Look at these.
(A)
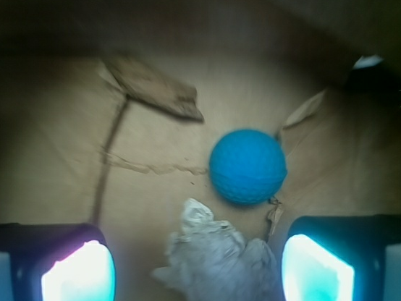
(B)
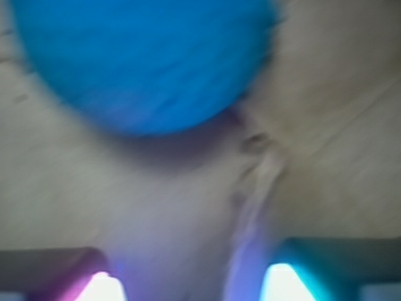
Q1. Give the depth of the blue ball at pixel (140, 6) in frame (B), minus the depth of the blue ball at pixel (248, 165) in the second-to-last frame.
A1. -7.4 centimetres

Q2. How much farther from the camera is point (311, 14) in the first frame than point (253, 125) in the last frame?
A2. 4.2 centimetres

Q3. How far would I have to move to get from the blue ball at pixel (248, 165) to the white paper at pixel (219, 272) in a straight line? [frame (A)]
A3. ~4.8 centimetres

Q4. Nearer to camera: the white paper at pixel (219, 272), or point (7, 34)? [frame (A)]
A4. the white paper at pixel (219, 272)

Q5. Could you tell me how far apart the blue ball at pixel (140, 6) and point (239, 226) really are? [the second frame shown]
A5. ~4.7 centimetres

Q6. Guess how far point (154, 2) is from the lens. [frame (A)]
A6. ~12.8 centimetres

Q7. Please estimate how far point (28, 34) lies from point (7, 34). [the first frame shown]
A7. ~1.2 centimetres

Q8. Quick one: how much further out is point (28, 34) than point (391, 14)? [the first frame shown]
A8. ~5.0 centimetres

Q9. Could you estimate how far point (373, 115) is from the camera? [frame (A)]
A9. ~14.0 centimetres

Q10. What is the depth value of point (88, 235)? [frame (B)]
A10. ~6.7 centimetres

